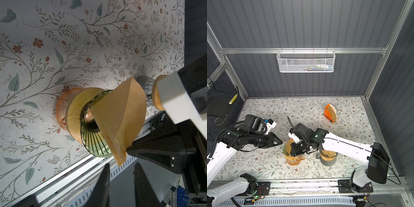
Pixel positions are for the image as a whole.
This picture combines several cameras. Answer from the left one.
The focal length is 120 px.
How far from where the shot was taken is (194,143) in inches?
4.67

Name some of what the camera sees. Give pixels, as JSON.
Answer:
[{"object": "green dripper", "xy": [94, 143]}]

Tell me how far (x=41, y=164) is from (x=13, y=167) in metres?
0.046

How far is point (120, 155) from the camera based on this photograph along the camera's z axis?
0.171 meters

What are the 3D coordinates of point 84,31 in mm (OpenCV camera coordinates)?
(-43, -162, 291)

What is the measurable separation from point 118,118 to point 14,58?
216 millimetres

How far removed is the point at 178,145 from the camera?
0.120m

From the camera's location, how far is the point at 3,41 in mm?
227

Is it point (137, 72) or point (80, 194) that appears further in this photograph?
point (137, 72)

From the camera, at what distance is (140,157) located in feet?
0.550

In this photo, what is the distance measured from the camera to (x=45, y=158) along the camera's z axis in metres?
0.284

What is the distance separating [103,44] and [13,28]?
0.597 feet

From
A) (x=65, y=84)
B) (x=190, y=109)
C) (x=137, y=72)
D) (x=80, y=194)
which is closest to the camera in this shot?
(x=190, y=109)

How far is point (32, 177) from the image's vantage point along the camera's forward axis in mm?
276

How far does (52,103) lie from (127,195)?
0.425m

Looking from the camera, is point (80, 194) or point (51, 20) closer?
point (51, 20)

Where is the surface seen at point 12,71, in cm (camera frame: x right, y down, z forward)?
(-16.0, -5.4, 23.8)

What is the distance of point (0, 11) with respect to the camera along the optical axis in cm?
22.1
